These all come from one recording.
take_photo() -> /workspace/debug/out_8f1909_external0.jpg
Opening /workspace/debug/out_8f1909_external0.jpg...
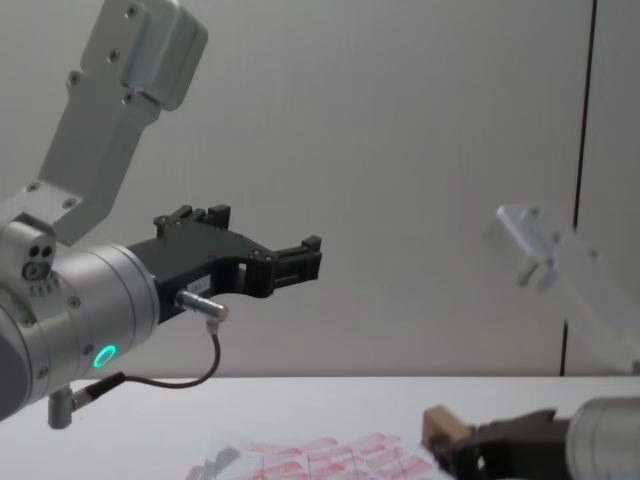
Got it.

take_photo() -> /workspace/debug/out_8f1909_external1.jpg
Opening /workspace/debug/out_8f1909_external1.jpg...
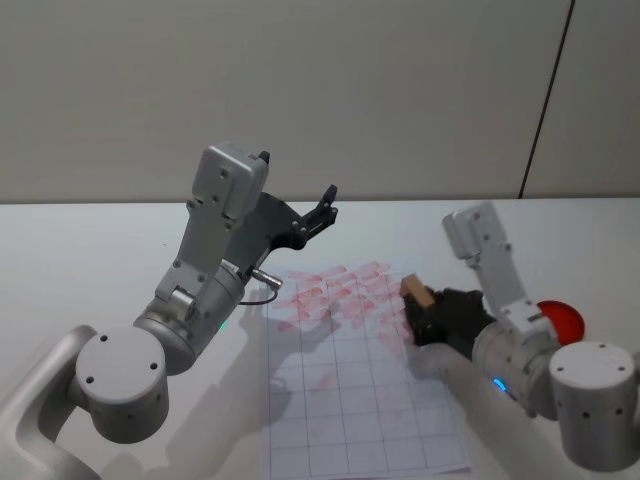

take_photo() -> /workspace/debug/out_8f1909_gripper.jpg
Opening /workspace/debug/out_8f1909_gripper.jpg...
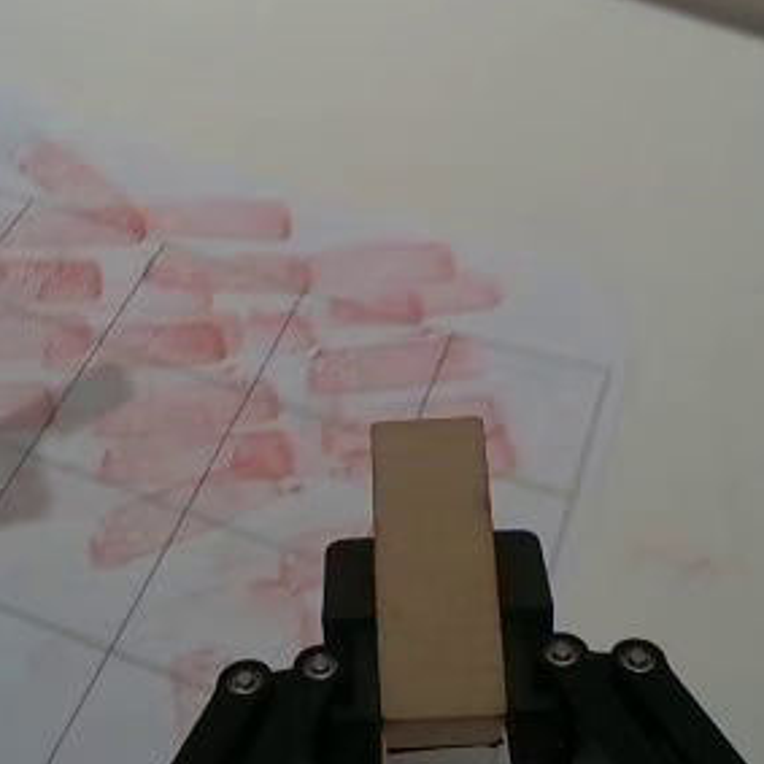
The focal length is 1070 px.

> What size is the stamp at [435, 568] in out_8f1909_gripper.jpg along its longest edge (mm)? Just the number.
48
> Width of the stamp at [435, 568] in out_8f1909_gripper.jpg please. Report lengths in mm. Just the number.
18
